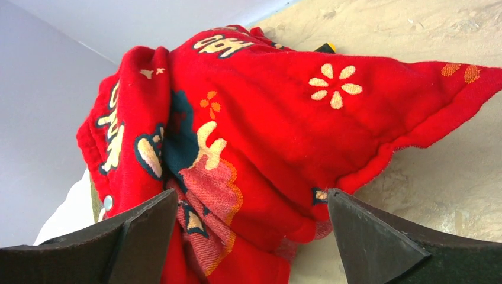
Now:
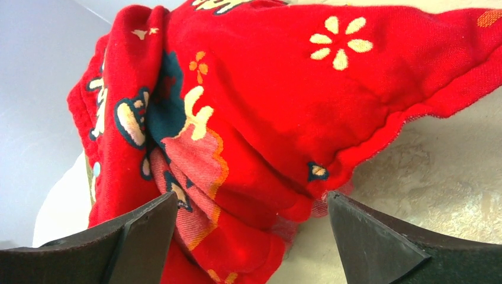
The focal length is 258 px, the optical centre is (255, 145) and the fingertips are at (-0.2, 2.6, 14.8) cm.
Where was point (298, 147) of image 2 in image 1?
[304, 175]
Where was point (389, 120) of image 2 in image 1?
[381, 150]
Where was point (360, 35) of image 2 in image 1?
[352, 80]
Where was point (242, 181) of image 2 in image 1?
[256, 207]
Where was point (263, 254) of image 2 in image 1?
[272, 276]
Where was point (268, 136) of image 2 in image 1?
[278, 165]
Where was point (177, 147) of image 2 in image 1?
[194, 177]
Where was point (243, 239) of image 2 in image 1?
[254, 262]
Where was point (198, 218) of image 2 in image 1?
[214, 243]
